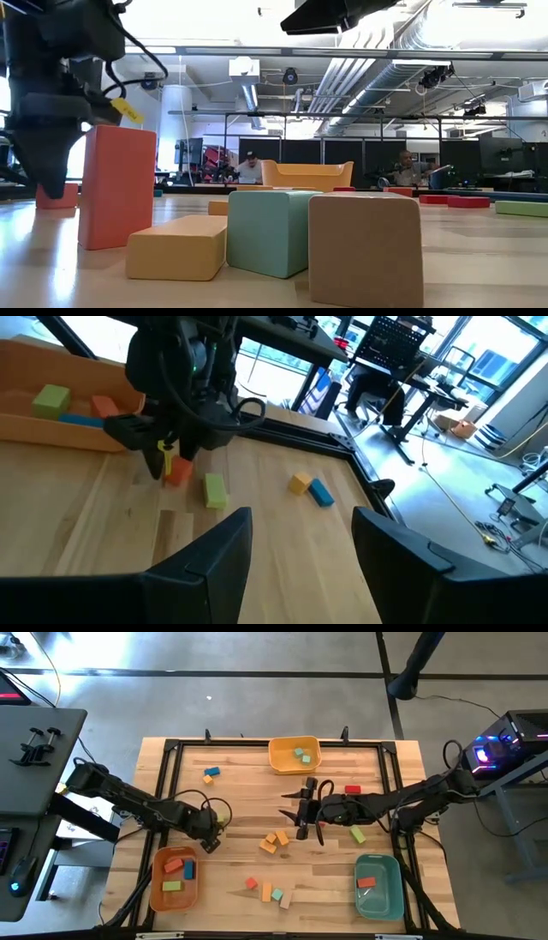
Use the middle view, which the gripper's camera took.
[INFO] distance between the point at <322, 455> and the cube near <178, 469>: 0.36 m
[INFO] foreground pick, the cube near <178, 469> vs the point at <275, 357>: the cube near <178, 469>
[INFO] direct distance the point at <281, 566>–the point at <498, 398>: 5.42 m
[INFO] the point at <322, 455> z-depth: 0.67 m
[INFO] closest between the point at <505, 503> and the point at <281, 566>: the point at <281, 566>
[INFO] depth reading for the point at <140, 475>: 0.41 m
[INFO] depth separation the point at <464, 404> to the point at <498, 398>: 1.61 m
